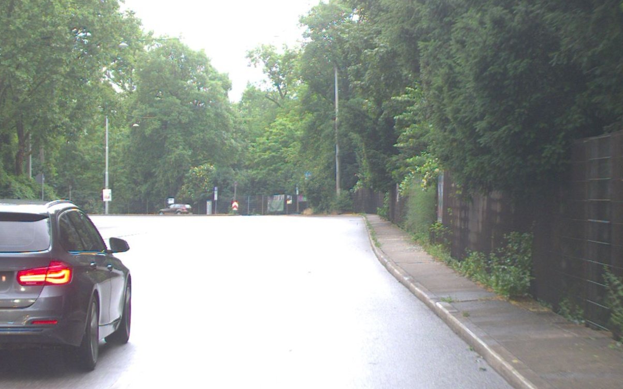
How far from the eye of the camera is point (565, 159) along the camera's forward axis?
747 inches

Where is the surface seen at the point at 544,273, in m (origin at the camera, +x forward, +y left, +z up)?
(22.84, -3.01, -1.02)

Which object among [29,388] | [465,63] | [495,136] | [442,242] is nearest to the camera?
[29,388]

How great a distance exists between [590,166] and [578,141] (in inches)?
11.3

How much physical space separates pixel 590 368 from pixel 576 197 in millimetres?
5864

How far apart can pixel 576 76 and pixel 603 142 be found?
62.2 inches

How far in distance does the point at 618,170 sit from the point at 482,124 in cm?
349

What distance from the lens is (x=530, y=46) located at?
738 inches

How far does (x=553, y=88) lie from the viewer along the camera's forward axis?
62.0ft

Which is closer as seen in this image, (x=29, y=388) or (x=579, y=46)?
(x=29, y=388)

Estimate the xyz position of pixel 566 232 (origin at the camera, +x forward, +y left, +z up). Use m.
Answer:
(20.53, -2.96, -0.43)

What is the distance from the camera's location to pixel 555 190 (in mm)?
20204

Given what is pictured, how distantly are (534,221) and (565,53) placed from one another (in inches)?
229

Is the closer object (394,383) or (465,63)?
(394,383)

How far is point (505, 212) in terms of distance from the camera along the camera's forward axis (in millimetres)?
28819

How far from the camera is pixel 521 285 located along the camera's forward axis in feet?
73.2

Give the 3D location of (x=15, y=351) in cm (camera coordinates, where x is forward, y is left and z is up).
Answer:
(1346, 224, -118)

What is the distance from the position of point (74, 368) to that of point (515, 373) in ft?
12.2

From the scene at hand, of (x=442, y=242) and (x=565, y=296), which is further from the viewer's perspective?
(x=442, y=242)

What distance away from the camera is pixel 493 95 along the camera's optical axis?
63.0ft

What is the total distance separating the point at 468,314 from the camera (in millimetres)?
20511

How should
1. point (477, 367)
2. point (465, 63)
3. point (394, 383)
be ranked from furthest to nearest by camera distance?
point (465, 63)
point (477, 367)
point (394, 383)

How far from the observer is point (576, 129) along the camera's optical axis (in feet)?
62.2
